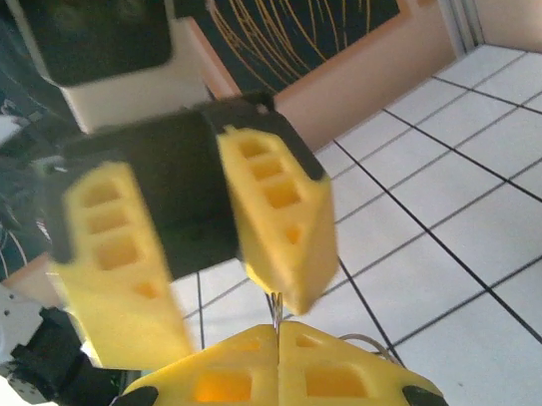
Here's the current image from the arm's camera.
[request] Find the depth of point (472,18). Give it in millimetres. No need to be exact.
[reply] Roughly 677 mm
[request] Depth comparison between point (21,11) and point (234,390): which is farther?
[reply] Point (21,11)
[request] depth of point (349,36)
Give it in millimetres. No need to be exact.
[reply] Roughly 677 mm
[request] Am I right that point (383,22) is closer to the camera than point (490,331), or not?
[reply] Nope
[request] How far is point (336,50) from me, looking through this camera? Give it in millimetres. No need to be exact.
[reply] Roughly 683 mm
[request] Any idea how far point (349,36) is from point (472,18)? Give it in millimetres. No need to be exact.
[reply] Roughly 216 mm
